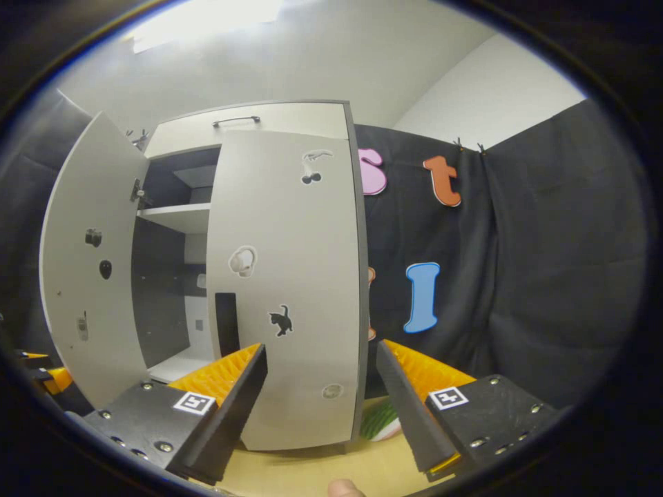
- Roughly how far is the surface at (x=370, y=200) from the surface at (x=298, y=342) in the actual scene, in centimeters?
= 62
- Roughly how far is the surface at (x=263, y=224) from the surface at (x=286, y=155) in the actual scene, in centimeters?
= 16
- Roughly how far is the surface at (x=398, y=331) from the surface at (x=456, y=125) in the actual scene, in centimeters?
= 142
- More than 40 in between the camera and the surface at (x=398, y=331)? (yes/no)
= No.
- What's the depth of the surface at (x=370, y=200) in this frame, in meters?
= 0.79
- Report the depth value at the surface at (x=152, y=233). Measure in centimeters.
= 41
